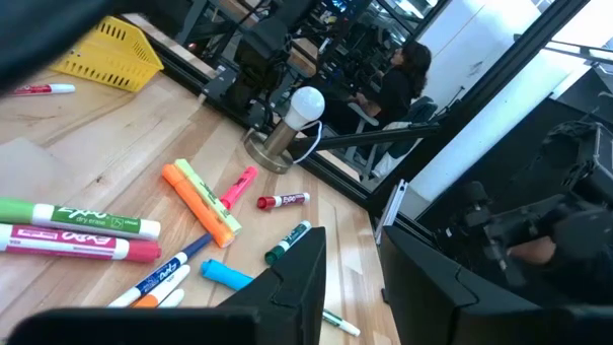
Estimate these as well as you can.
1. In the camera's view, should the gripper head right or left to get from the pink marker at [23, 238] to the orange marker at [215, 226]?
right
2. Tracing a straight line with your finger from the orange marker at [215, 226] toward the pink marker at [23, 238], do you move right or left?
left
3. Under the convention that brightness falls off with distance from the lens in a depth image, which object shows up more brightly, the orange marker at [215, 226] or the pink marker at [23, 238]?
the pink marker
